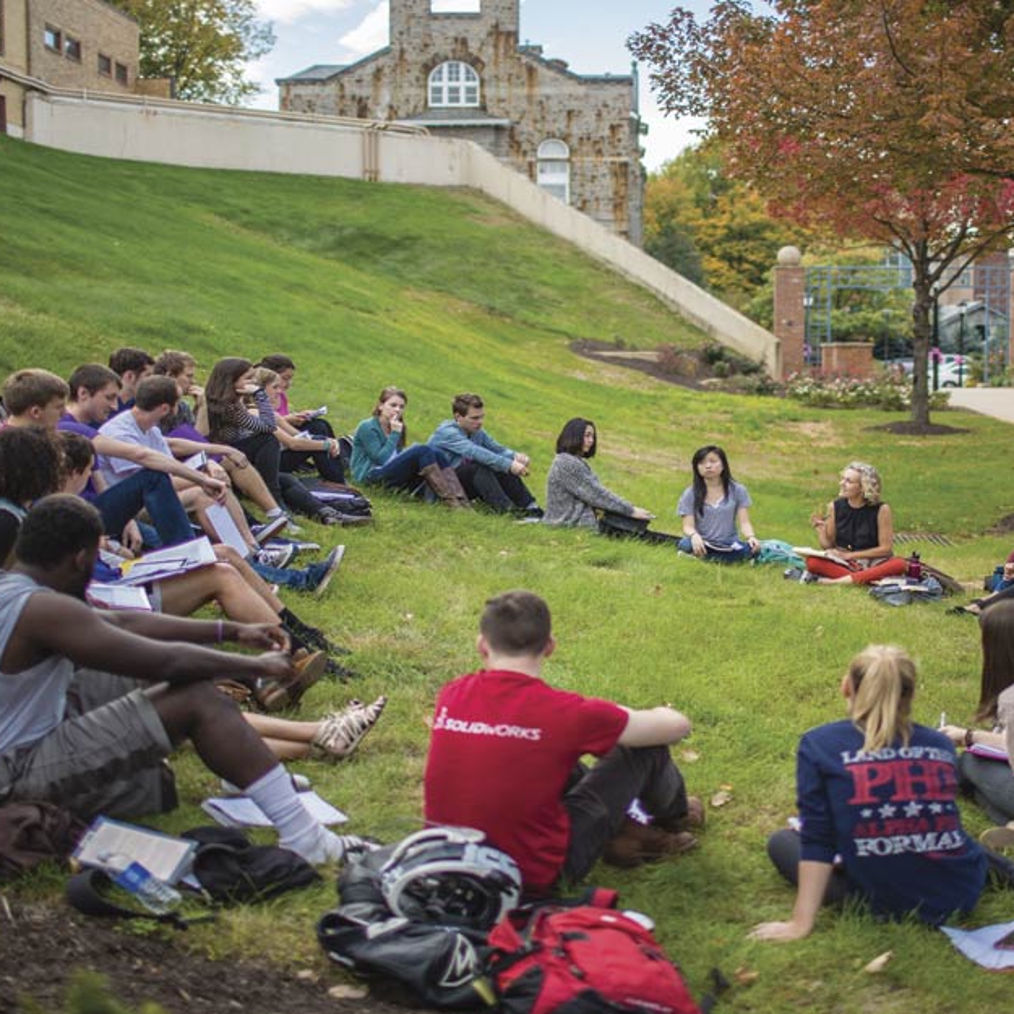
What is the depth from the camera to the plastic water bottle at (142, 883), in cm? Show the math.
Edge pixels: (109, 862), (178, 910)
Real span across the view ≈ 29.0 cm
Span in pixels = sqrt((178 - 109)^2 + (910 - 862)^2) = 84 px
Focal length ≈ 1370 px
Depth = focal length * real span / span in pixels = 1370 * 29.0 / 84 = 473.0 cm
